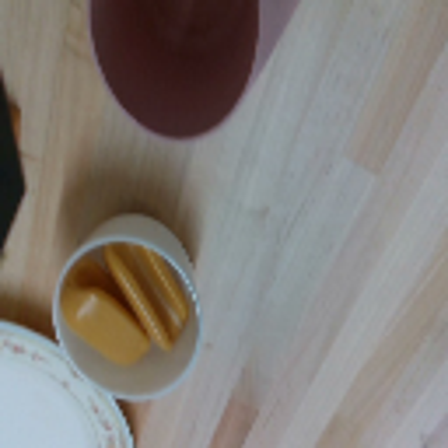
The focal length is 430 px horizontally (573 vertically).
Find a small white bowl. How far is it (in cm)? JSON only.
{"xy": [159, 372], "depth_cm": 34.6}
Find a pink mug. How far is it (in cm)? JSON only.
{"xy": [176, 68], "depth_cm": 26.6}
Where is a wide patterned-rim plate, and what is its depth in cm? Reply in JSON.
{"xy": [43, 400], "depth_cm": 42.4}
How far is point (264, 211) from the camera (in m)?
0.336
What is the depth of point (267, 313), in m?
0.375
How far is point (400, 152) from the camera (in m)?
0.312
